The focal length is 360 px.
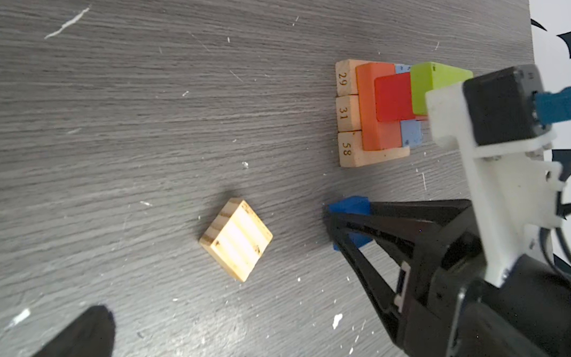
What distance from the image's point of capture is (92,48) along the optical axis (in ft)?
0.522

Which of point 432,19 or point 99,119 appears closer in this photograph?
point 99,119

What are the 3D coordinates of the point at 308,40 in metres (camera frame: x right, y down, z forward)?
(0.017, -0.094, 0.247)

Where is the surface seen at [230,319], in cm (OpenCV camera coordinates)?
(-3.1, 7.2, 21.6)

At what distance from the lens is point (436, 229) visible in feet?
0.649

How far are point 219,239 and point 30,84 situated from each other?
0.358 ft

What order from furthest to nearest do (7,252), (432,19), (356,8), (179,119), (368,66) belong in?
(432,19), (356,8), (368,66), (179,119), (7,252)

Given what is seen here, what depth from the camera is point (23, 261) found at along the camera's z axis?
150 millimetres

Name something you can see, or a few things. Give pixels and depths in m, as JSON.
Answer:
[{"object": "wood block tower", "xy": [383, 110], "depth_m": 0.247}]

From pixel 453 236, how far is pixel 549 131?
2.55 inches

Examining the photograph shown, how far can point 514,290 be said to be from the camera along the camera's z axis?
0.174m

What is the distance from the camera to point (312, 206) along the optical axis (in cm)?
25.4

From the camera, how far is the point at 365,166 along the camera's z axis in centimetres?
29.1

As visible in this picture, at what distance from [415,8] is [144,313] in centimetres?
33.4

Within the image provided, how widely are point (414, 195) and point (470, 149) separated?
167 mm

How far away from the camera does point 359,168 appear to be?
28.6 cm

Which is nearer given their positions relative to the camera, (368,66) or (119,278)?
(119,278)

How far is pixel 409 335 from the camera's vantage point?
0.188 m
